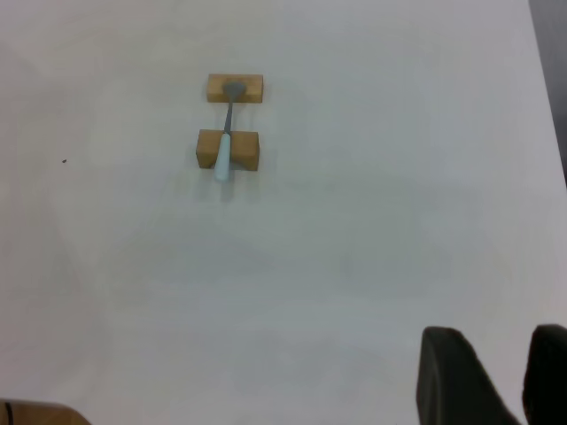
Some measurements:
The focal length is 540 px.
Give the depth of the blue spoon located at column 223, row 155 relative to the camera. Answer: 20.8 in
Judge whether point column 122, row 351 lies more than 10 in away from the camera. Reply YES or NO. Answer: YES
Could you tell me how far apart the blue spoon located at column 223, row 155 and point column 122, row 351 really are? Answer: 8.0 in
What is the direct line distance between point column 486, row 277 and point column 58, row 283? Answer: 15.4 in
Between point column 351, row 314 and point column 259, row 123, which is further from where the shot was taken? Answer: point column 259, row 123
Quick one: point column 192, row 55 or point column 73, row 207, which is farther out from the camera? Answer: point column 192, row 55
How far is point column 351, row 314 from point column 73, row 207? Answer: 11.4 in
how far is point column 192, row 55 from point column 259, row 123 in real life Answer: 5.0 in
